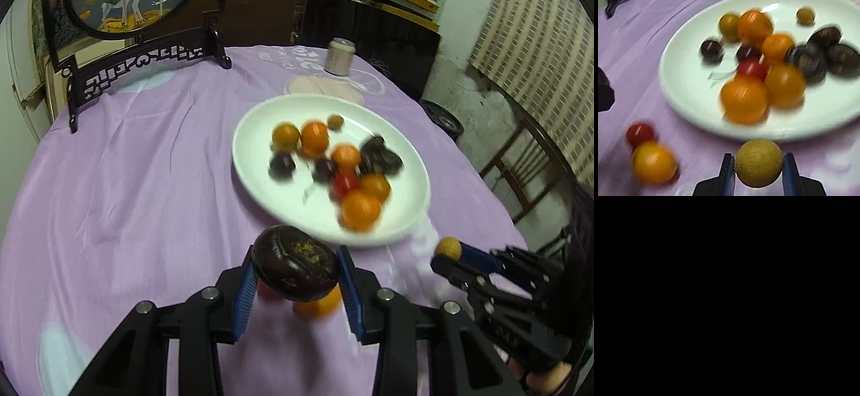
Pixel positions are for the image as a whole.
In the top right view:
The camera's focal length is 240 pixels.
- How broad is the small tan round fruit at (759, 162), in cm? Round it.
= 2
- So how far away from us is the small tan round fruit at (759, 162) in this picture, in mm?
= 109
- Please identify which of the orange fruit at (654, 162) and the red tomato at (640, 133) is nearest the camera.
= orange fruit
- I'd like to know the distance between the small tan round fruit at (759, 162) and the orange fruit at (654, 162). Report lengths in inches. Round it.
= 4
